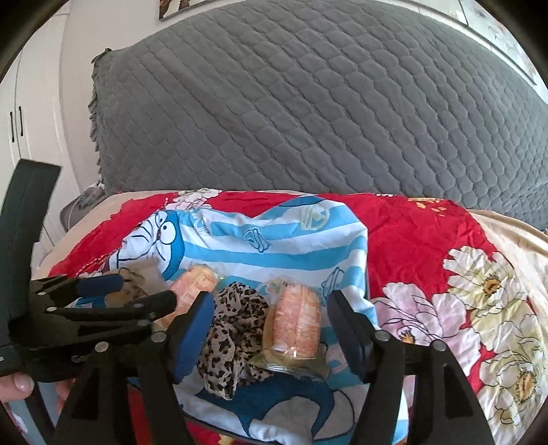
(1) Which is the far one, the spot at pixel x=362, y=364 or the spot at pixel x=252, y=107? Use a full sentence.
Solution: In terms of distance to the camera, between the spot at pixel x=362, y=364 and the spot at pixel x=252, y=107 the larger belongs to the spot at pixel x=252, y=107.
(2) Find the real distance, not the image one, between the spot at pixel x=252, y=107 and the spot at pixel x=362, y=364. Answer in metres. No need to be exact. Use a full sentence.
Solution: The actual distance between the spot at pixel x=252, y=107 and the spot at pixel x=362, y=364 is close to 0.48 metres.
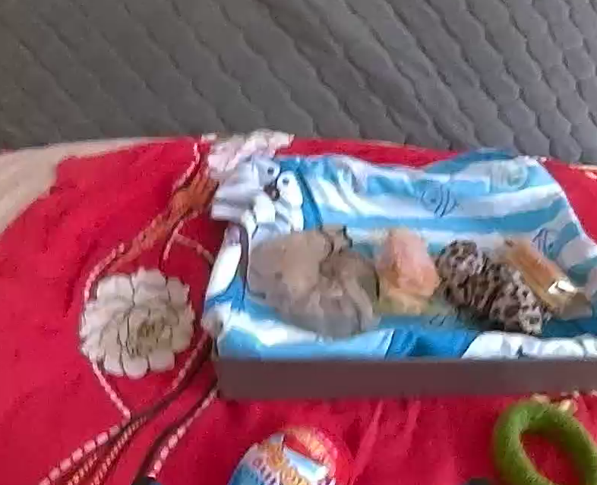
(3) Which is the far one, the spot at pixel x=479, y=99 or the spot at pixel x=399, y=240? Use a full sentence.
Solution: In terms of distance to the camera, between the spot at pixel x=479, y=99 and the spot at pixel x=399, y=240 the larger belongs to the spot at pixel x=479, y=99.
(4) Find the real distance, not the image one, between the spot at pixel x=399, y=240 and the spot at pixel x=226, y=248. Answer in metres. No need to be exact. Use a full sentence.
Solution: The actual distance between the spot at pixel x=399, y=240 and the spot at pixel x=226, y=248 is close to 0.13 metres.
